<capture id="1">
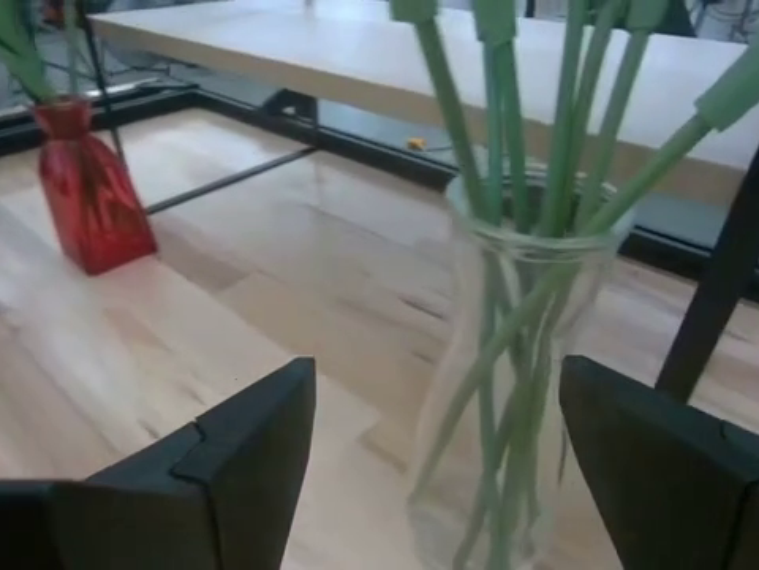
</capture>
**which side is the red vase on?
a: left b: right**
a

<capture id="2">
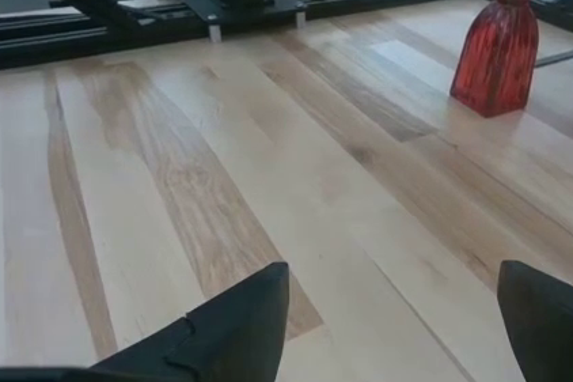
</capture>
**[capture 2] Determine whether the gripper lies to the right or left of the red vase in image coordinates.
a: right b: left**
b

